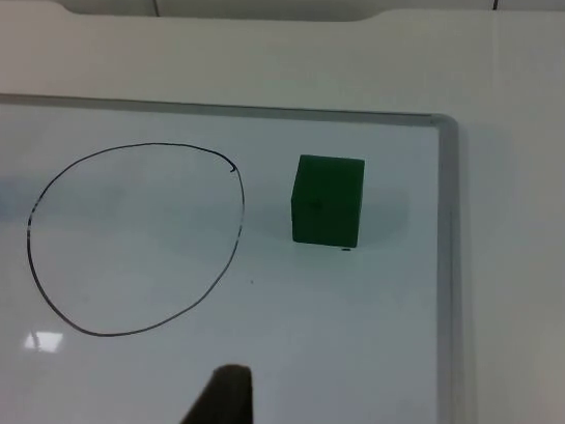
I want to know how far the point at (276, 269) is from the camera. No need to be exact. Around 48 centimetres
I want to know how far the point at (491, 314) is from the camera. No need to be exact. Around 44 centimetres
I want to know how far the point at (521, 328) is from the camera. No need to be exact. Around 43 centimetres
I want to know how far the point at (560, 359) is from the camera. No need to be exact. Around 41 centimetres
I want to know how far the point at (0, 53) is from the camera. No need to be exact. Around 72 centimetres
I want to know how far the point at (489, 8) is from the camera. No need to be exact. Around 73 centimetres
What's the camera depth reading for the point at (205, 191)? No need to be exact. Around 54 centimetres
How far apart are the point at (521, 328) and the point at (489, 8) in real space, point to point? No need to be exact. Around 44 centimetres
